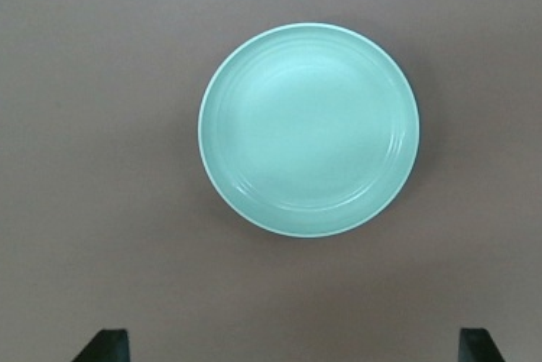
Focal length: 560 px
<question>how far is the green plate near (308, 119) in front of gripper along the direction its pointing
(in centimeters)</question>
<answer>around 36.2 centimeters</answer>
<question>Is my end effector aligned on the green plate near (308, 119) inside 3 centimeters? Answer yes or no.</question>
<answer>no</answer>
